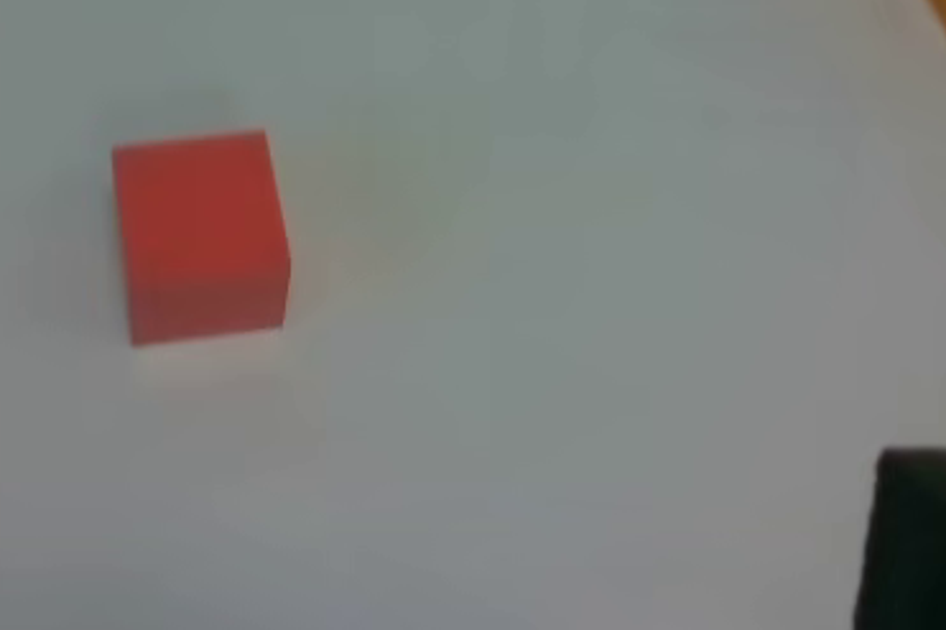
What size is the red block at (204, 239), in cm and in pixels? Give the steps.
Actual size ≈ 5.2 cm
Endpoints: (193, 141), (215, 336)
Size in pixels = √((215 - 193)² + (336 - 141)²) = 196 px
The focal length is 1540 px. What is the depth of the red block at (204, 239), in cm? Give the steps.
Distance = focal length × actual size / size in pixels = 1540 × 5.2 / 196 = 40.9 cm
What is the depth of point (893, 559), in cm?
11.3
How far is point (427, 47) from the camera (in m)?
0.46
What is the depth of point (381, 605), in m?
0.37
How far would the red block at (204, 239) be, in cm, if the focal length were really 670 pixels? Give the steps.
Distance = focal length × actual size / size in pixels = 670 × 5.2 / 196 = 17.8 cm
